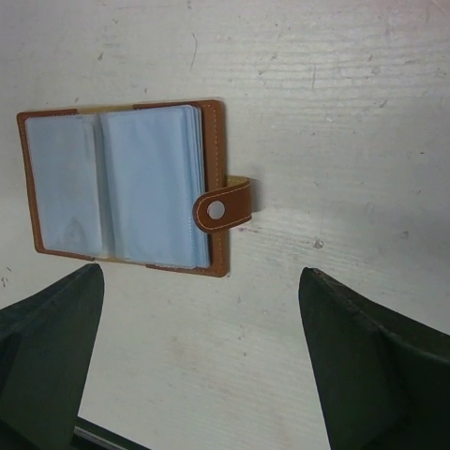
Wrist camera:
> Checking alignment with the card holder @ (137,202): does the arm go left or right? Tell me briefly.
From what I can see, left.
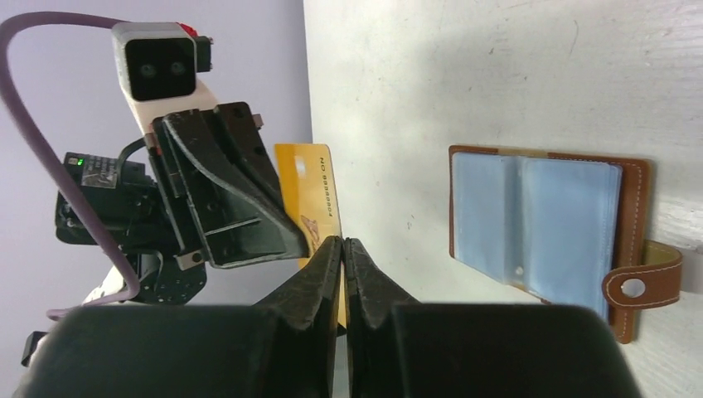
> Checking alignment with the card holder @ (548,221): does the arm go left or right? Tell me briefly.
From what I can see, right.
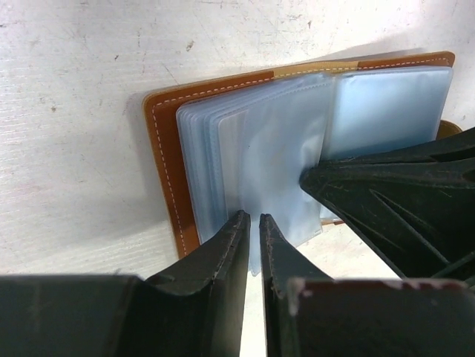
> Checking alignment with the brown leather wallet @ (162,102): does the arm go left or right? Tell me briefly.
From what I can see, left.
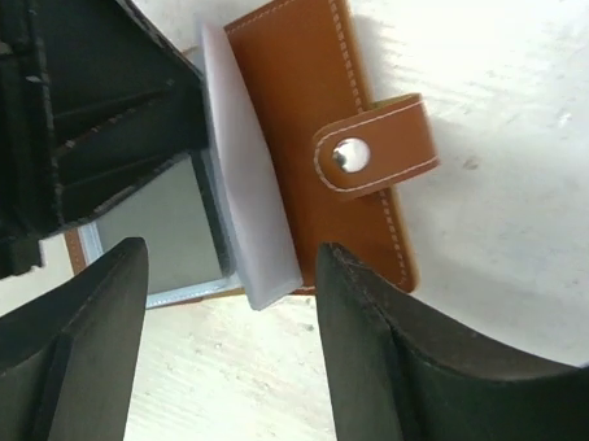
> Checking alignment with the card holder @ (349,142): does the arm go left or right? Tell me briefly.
From what I can see, right.
